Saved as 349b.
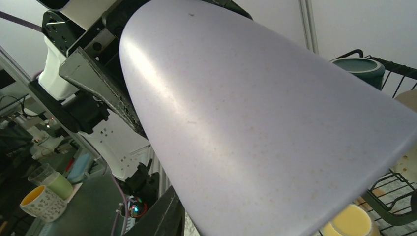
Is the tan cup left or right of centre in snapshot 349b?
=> Left
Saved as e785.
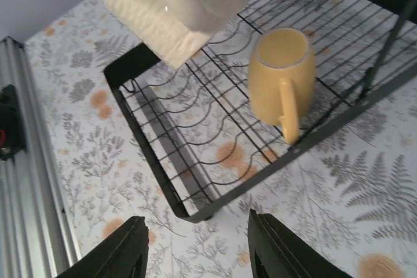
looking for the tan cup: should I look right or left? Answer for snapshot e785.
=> Right
